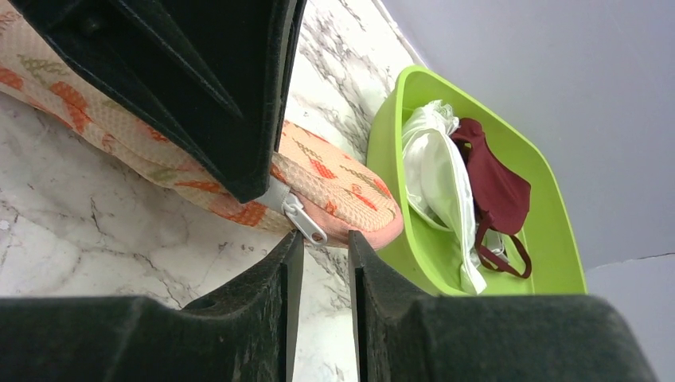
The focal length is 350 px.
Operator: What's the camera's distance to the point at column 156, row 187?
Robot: 10.3 inches
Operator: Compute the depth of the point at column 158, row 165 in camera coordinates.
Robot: 5.9 inches
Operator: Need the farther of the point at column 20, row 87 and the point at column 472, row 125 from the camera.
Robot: the point at column 472, row 125
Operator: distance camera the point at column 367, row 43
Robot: 20.1 inches
